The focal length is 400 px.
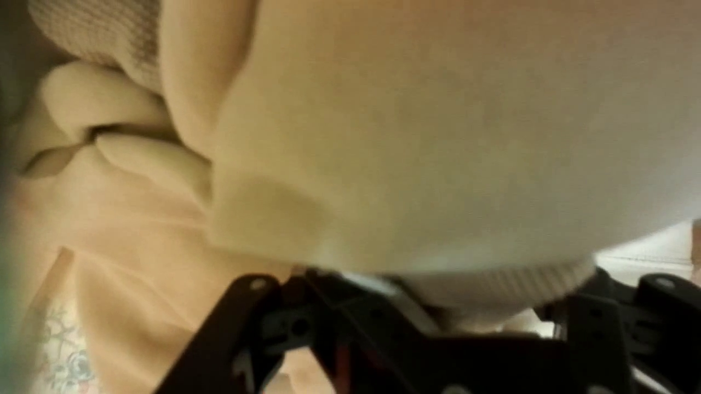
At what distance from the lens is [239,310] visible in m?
0.10

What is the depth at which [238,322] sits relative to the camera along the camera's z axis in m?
0.10

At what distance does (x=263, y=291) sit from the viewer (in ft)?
0.36

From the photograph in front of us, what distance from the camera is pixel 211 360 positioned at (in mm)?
85
